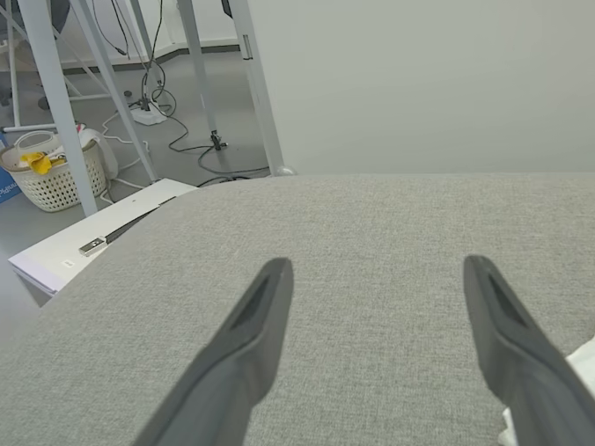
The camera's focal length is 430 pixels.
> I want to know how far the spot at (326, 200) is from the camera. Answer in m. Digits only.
0.362
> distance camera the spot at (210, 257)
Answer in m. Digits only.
0.321
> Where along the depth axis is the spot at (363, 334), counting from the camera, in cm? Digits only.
22.4
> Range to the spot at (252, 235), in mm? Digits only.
336
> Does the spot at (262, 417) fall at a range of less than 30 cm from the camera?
Yep
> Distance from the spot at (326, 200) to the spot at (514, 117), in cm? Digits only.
32.4
